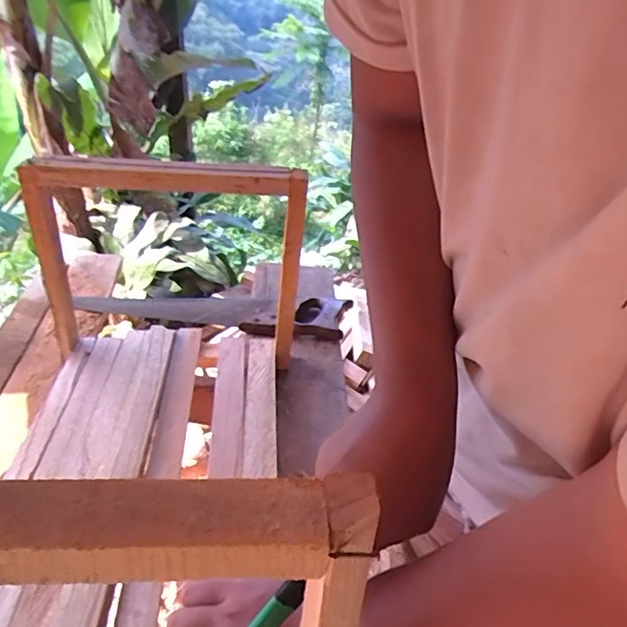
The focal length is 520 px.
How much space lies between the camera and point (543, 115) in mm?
221

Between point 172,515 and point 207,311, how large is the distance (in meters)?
0.65

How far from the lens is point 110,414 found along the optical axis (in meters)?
0.61

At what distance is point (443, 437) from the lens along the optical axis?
0.37 meters

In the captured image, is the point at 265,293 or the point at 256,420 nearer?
the point at 256,420

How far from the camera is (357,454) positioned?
1.216 ft

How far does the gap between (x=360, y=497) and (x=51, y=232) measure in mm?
556

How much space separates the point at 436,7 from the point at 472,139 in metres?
0.07

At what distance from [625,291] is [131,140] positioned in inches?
64.15

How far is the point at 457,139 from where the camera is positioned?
30.0 centimetres

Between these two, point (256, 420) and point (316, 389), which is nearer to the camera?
point (256, 420)

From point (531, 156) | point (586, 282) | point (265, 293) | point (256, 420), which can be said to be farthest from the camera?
point (265, 293)

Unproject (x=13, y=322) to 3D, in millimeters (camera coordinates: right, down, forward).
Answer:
(-480, 15, 795)

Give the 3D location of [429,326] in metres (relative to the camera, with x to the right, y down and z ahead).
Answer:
(0.087, 0.010, 0.399)

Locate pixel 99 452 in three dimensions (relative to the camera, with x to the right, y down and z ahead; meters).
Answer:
(-0.239, 0.156, 0.558)

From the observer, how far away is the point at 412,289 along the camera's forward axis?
41.0cm

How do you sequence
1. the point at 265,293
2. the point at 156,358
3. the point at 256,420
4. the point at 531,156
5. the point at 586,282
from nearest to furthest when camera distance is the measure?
the point at 586,282
the point at 531,156
the point at 256,420
the point at 156,358
the point at 265,293

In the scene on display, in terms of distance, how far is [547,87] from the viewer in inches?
8.48

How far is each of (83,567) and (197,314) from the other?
66.0 centimetres

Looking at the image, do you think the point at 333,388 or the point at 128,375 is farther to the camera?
the point at 333,388

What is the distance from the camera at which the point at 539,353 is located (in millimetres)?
248

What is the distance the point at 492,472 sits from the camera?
1.461 ft

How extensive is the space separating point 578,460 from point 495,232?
0.436 ft
